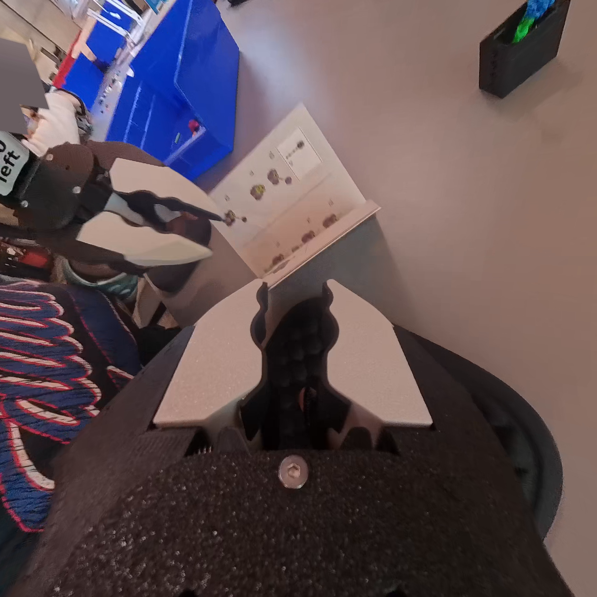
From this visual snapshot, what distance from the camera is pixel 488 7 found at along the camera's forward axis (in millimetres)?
208

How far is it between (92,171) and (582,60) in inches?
13.31

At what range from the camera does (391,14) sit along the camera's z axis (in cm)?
27.0

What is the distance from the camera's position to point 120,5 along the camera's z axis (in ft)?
2.963

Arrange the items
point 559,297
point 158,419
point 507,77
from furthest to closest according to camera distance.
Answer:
point 507,77
point 559,297
point 158,419

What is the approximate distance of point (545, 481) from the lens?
10.8cm

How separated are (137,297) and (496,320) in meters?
0.570

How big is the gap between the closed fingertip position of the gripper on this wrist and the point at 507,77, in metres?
0.202

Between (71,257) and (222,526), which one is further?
(71,257)

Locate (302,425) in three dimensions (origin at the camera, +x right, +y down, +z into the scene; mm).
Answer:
(3, 89, 174)

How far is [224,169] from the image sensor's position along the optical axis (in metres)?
0.373

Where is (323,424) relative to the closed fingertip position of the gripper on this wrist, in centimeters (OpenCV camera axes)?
(1.8, 9.2, 2.1)

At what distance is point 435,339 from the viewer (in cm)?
16.2

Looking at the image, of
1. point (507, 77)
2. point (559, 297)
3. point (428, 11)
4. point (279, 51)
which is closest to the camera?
point (559, 297)

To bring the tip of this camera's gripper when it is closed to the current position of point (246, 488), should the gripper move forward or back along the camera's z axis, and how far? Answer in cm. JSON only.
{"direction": "back", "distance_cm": 9.7}

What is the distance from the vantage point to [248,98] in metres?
0.396

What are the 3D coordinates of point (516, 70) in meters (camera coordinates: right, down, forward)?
(0.145, -0.152, 0.166)

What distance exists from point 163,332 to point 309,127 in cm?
30.1

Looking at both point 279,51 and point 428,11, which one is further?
point 279,51

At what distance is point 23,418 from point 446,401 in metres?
0.259

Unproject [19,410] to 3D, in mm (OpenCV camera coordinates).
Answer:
(-195, 78, 175)

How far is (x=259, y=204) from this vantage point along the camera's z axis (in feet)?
0.720

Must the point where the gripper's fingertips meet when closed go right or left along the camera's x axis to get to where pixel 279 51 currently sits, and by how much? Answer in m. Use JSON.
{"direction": "left", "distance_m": 0.027}

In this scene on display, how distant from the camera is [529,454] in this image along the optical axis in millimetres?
112

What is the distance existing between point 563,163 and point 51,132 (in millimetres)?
1163

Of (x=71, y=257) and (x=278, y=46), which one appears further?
(x=278, y=46)

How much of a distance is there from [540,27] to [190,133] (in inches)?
20.08
